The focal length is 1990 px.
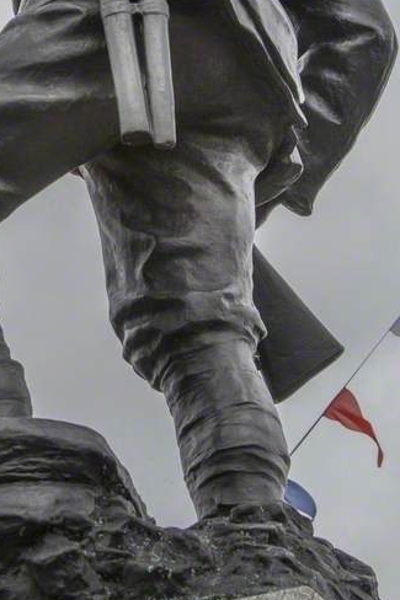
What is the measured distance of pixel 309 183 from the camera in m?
5.36

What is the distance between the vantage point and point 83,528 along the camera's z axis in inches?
152

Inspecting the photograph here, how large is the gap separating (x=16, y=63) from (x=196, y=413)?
920mm

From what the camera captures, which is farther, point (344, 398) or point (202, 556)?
point (344, 398)

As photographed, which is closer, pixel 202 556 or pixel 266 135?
pixel 202 556

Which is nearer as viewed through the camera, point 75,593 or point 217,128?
point 75,593

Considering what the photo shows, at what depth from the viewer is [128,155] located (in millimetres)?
4731

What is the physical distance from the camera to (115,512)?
3959mm

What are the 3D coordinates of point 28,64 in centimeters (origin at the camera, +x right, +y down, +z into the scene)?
(-38, -52, 440)

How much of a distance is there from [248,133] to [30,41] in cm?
64

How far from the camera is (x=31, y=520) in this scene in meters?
3.82

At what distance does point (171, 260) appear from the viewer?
4702mm

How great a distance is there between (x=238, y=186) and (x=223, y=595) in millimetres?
1330

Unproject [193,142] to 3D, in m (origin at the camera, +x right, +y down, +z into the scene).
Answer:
(-0.01, -0.38, 4.73)

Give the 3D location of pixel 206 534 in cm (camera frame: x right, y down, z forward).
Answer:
(1, 46, 400)

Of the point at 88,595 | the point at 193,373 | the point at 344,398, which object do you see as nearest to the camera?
the point at 88,595

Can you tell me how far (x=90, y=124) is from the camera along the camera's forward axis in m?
4.49

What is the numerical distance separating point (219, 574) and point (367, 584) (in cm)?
45

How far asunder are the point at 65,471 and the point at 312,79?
173cm

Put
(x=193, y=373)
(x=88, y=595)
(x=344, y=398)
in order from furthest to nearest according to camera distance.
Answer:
1. (x=344, y=398)
2. (x=193, y=373)
3. (x=88, y=595)

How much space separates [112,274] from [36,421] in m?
0.92

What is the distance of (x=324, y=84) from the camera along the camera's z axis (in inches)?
209

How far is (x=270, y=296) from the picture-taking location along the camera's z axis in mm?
5177
